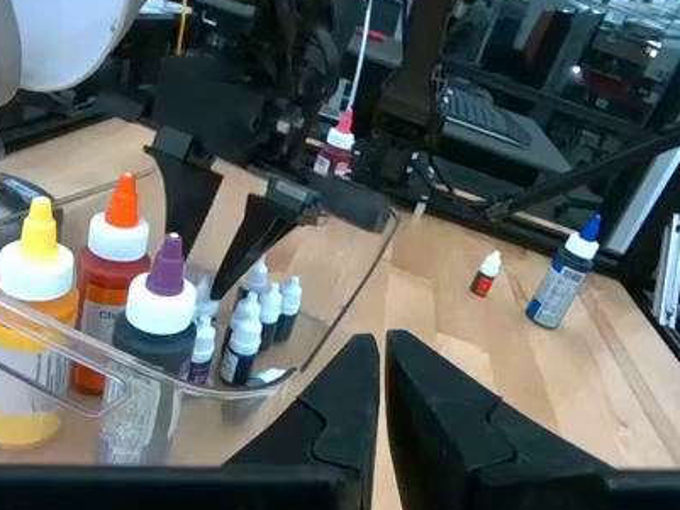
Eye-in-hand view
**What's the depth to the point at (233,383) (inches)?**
12.7 inches.

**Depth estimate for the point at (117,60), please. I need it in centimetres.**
32.0 centimetres.

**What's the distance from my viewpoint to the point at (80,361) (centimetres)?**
19.1 centimetres.

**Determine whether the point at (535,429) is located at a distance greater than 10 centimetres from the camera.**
No.

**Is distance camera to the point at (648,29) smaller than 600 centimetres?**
Yes.

